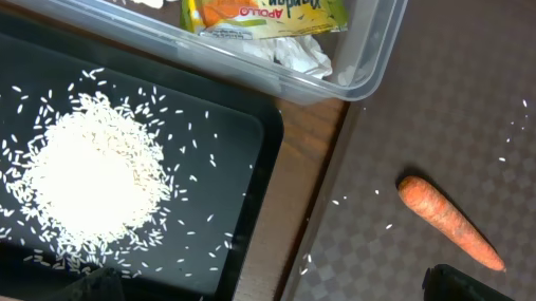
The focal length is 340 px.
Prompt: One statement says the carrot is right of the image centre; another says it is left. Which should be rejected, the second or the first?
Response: The second.

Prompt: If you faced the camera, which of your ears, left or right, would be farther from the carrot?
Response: Right.

